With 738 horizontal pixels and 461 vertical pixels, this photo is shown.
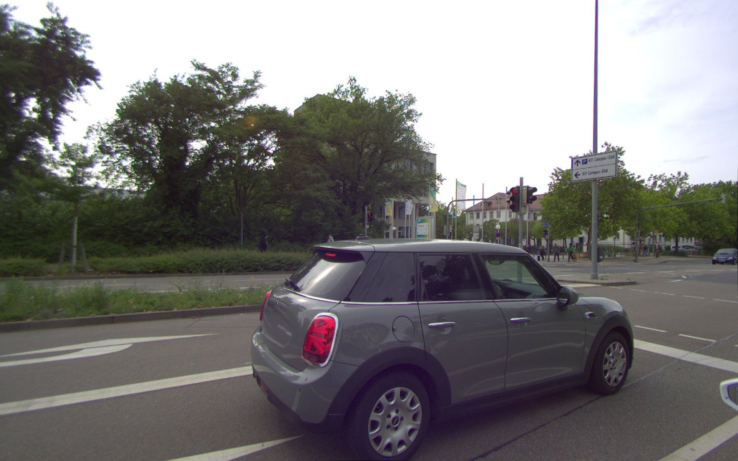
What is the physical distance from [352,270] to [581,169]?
15197 millimetres

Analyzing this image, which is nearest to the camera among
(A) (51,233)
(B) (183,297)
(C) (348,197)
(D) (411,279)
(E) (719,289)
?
(D) (411,279)

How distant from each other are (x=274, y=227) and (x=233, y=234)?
108 inches

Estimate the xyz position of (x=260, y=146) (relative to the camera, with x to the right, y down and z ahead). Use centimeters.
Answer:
(-684, -512, 2315)

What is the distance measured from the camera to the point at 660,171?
167ft

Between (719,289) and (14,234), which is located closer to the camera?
(719,289)

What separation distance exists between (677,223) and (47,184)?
70854mm

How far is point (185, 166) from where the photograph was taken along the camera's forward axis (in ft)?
77.2

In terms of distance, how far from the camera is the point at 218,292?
7.66m

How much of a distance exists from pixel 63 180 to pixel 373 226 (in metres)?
23.1

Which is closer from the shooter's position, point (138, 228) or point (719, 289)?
point (719, 289)

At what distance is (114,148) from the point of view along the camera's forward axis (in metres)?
21.1

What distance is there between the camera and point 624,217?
45550mm

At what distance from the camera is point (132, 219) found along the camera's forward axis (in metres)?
21.5

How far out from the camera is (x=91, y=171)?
48.4 feet

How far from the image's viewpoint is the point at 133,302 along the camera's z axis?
278 inches

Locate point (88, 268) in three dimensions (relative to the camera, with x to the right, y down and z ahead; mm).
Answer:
(-11265, 1350, 15031)

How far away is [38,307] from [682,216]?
71.4m

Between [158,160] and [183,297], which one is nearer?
[183,297]

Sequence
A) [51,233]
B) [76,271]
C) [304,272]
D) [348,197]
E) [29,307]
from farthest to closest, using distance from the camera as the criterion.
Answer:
[348,197], [51,233], [76,271], [29,307], [304,272]

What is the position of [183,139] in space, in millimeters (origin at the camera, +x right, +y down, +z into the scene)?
(-12490, -5979, 25074)

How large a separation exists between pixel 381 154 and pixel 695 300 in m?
29.4

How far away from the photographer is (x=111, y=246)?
66.7 feet
